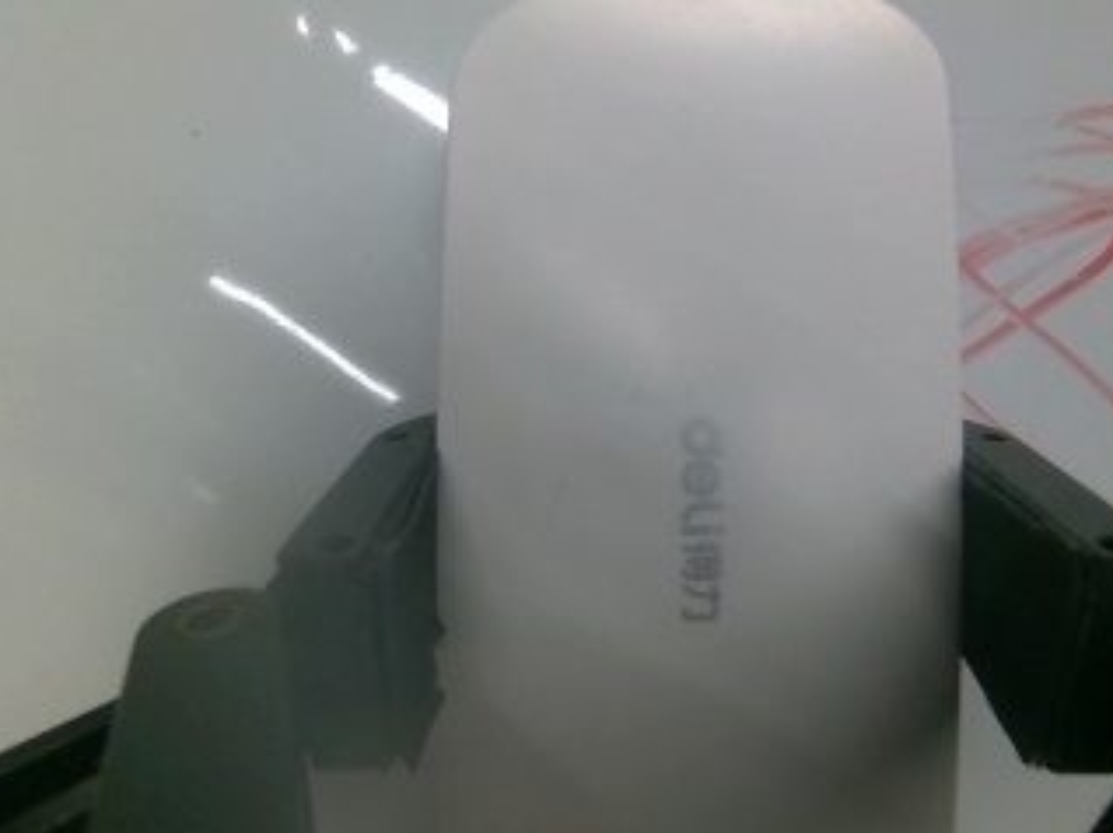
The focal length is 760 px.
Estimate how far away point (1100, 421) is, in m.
0.12
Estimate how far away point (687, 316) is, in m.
0.08
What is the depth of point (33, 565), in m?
0.13
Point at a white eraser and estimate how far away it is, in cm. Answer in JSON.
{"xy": [701, 390], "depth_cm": 8.2}
